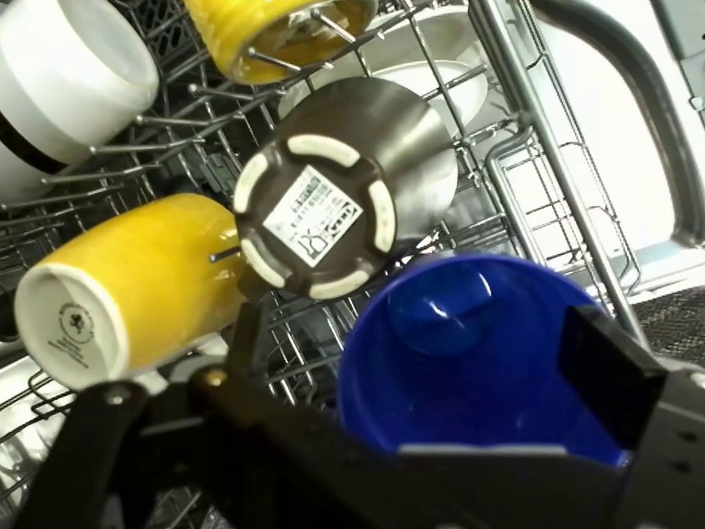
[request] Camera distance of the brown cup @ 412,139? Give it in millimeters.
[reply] About 228 mm
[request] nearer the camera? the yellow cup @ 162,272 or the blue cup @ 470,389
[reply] The yellow cup
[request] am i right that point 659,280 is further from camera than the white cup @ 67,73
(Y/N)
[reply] Y
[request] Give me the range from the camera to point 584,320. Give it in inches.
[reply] About 6 in
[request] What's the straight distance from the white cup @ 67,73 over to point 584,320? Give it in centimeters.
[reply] About 25 cm
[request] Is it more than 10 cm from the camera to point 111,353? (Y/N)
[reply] Y
